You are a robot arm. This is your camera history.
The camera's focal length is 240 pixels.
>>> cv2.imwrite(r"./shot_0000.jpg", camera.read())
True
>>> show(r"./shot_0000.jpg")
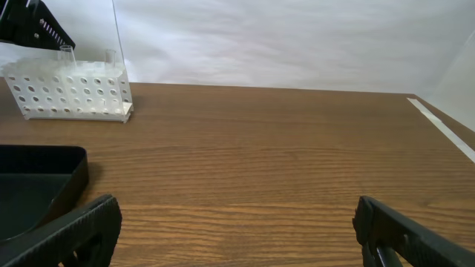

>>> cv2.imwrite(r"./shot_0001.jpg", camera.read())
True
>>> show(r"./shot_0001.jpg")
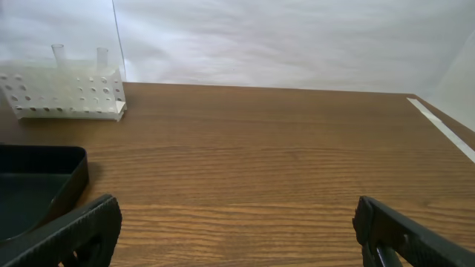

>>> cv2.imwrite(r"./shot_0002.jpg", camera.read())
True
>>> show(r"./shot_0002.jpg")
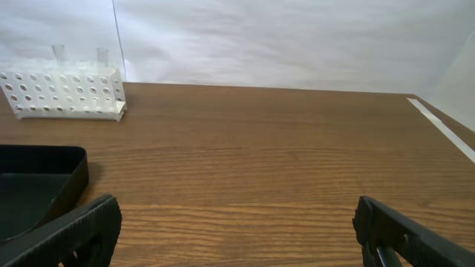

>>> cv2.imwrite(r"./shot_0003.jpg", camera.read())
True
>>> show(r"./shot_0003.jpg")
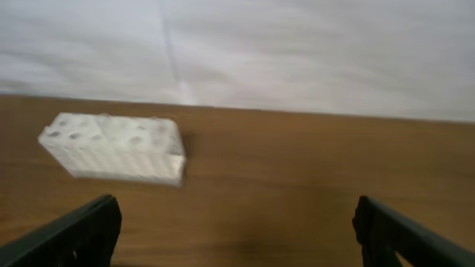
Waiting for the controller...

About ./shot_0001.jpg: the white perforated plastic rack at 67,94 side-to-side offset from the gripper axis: 0.311 m to the left
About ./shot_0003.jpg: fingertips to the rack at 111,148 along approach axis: 0.179 m
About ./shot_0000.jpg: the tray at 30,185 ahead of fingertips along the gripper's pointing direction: 0.134 m
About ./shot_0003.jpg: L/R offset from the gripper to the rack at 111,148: 0.179 m to the left
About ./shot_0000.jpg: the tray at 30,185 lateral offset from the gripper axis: 0.271 m to the left
